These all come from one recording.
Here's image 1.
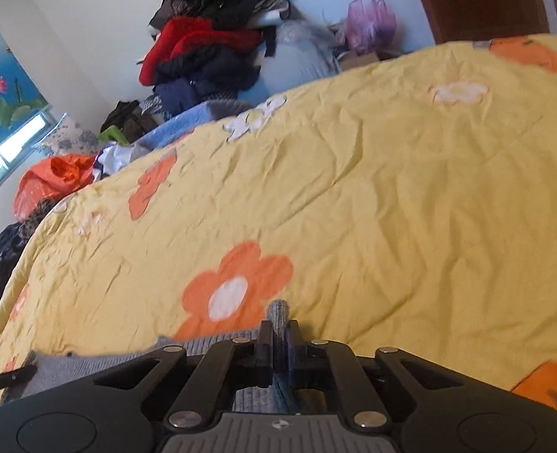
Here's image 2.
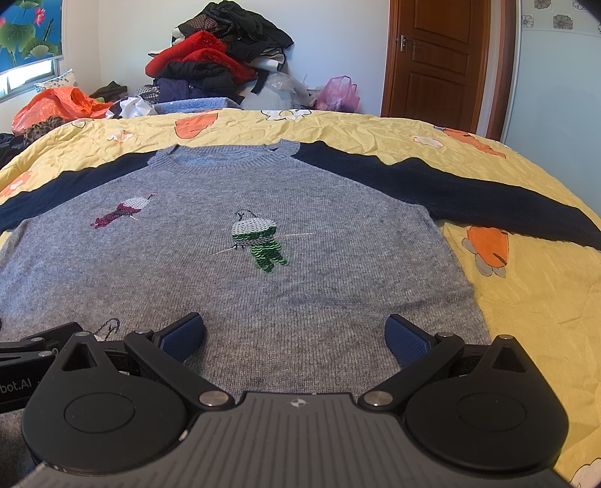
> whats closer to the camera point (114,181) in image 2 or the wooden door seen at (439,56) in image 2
Point (114,181) in image 2
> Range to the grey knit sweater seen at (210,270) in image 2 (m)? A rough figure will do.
0.18 m
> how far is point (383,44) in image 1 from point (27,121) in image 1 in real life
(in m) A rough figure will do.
2.56 m
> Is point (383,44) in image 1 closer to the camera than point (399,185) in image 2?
No
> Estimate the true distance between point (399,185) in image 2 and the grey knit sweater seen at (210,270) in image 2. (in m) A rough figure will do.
0.20 m
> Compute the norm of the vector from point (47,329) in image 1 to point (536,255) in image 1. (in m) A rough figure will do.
0.51 m
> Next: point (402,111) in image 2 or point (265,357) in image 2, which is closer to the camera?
Point (265,357) in image 2
